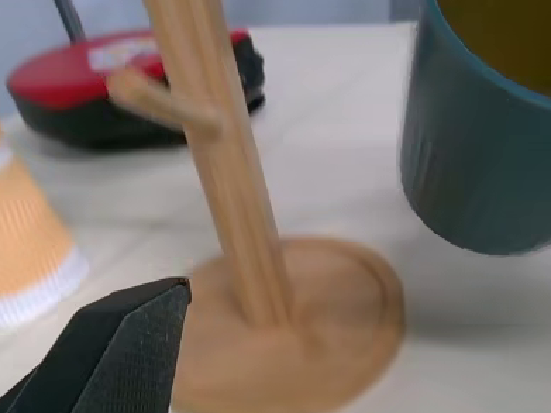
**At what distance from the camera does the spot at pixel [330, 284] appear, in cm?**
27.7

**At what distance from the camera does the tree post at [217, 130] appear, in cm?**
21.1

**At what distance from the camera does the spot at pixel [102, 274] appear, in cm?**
35.0

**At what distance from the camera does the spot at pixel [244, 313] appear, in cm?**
25.8

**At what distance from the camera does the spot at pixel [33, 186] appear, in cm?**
33.2

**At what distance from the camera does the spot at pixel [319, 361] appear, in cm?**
23.3

